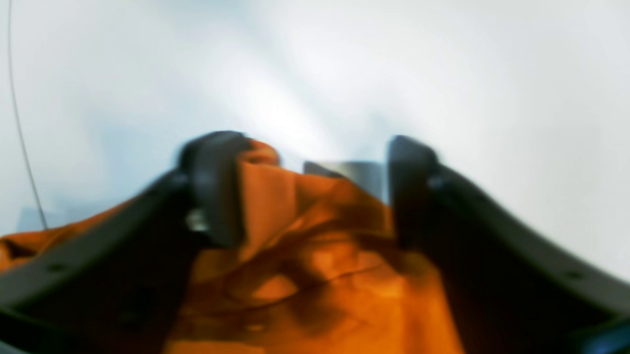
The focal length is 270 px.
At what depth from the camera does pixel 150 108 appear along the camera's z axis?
0.12 metres

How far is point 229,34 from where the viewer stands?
11.7 cm

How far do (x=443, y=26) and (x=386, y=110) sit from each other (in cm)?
4.5

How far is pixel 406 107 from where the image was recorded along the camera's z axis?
0.12 metres

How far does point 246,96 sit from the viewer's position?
0.12m

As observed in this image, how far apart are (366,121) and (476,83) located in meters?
0.05

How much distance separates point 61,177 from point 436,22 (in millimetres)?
183

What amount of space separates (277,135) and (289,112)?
1.2cm

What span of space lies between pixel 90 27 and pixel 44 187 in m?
0.07

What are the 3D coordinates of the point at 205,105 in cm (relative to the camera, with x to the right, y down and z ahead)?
(-4.9, -3.2, 12.0)

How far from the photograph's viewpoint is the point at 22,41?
0.12m

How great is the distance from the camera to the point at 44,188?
12.1 cm

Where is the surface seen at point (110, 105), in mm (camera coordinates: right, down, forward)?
(-91, -32, 119)

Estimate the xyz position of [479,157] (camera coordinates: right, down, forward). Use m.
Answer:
(0.076, -0.009, 0.126)

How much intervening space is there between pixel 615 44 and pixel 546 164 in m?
0.06

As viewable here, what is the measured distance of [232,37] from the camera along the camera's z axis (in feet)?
0.39

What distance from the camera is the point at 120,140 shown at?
121 millimetres

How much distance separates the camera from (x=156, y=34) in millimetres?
117
